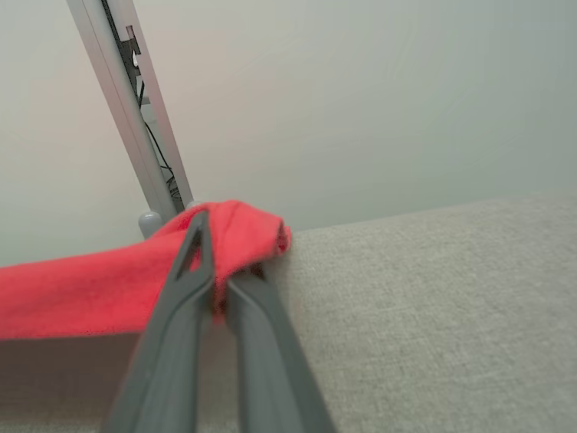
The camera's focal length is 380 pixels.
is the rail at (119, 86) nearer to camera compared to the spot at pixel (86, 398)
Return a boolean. false
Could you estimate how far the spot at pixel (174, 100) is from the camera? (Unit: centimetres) 48.2cm
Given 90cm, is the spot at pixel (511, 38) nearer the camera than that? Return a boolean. true
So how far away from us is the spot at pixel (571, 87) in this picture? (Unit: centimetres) 54.3cm
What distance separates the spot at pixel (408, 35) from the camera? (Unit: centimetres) 47.7cm
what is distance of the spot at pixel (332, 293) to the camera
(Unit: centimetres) 22.9cm
